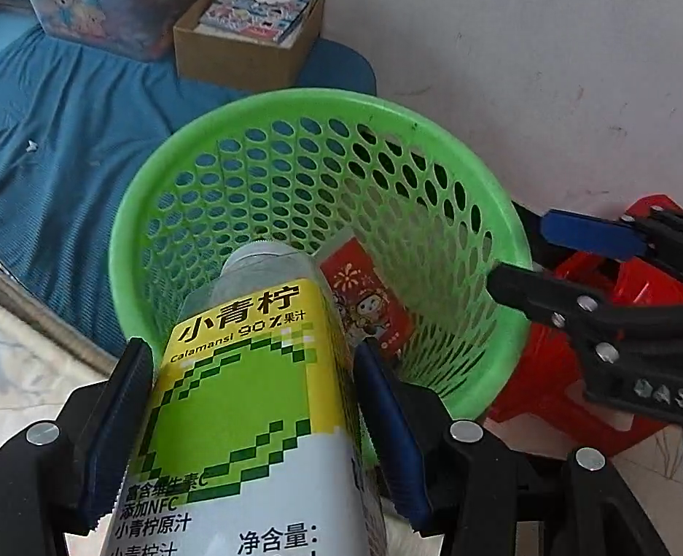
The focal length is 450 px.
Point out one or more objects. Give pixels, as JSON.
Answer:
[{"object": "green mesh basket", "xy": [405, 132]}, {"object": "clear plastic bottle", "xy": [245, 438]}]

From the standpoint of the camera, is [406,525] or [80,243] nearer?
[406,525]

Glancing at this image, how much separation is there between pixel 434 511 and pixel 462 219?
11.62 inches

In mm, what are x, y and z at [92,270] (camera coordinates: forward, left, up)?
(524, 323, 5)

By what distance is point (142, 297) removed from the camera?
0.766ft

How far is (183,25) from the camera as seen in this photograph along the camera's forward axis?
25.34 inches

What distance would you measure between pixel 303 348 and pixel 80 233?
0.56 meters

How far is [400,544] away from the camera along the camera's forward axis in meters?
0.16

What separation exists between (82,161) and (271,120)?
43.0 cm

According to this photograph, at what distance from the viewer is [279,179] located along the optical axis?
383 mm

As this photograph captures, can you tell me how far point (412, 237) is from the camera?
401 millimetres

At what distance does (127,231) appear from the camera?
0.800 feet

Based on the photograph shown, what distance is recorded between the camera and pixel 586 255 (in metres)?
0.83

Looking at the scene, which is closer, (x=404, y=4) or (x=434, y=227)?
(x=434, y=227)

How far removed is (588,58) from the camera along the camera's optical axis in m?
0.66

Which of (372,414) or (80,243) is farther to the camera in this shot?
(80,243)

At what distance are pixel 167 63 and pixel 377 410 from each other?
81.1 cm

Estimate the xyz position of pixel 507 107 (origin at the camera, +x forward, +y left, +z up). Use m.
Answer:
(0.812, -0.346, 0.324)
